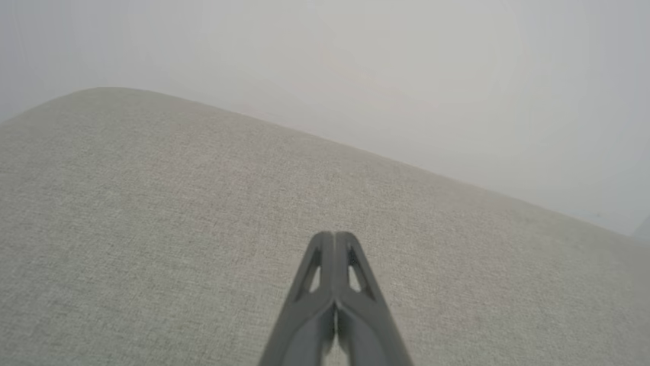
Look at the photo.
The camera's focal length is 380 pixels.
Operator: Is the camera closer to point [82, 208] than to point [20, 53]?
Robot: yes
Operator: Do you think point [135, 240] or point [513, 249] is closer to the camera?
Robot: point [135, 240]
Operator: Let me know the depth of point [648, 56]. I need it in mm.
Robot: about 577 mm
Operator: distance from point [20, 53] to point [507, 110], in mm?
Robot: about 839 mm
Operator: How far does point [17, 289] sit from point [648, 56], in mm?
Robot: about 830 mm
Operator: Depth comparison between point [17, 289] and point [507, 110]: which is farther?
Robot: point [507, 110]
